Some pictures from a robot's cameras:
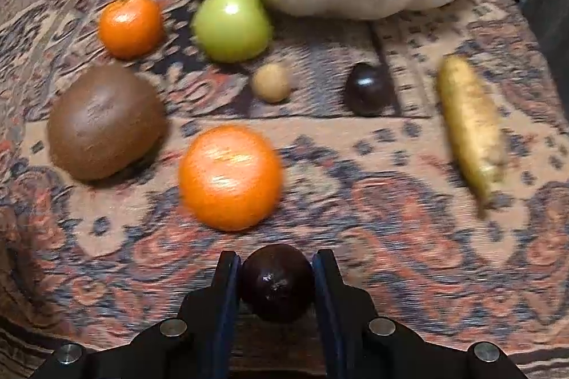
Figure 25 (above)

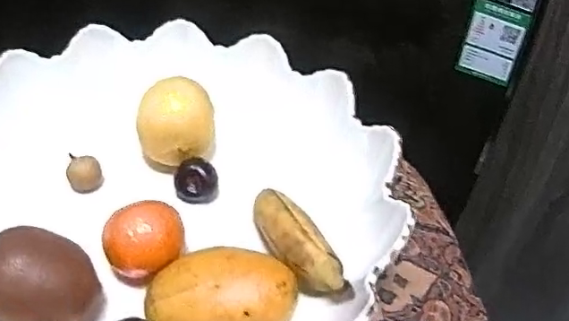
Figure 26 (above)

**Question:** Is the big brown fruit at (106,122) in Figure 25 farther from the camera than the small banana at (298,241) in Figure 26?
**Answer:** no

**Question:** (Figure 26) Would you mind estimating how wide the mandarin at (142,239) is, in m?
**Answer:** 0.044m

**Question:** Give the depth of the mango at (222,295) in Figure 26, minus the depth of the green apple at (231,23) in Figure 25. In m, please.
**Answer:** 0.072m

